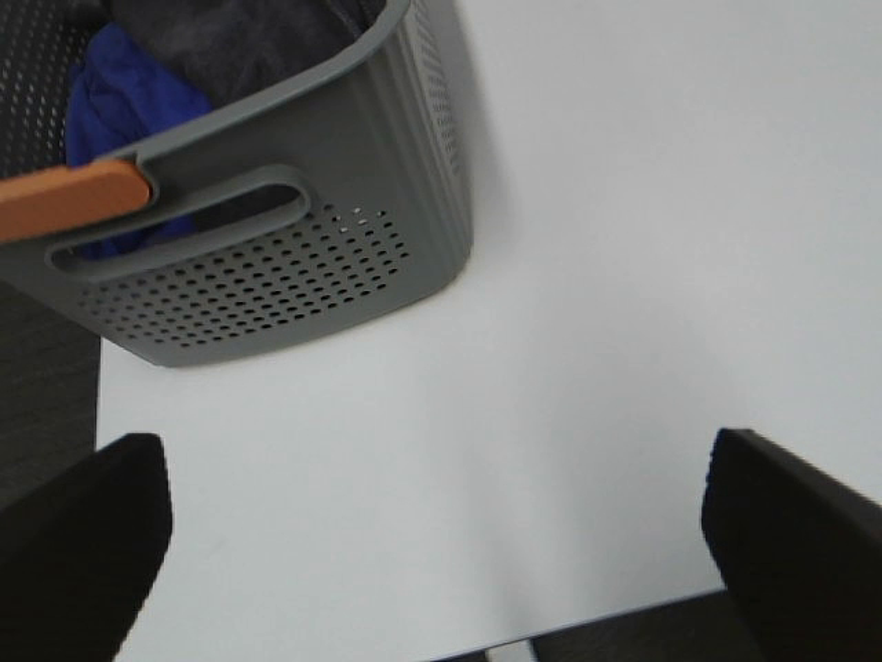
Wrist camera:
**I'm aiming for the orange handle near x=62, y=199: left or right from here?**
left

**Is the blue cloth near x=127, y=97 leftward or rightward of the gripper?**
left

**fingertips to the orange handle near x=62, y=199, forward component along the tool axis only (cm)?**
16.4 cm

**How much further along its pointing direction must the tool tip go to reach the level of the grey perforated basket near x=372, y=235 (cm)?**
23.6 cm

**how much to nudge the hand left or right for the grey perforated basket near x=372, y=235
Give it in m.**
left: 0.030 m

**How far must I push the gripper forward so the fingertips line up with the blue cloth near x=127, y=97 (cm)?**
35.0 cm

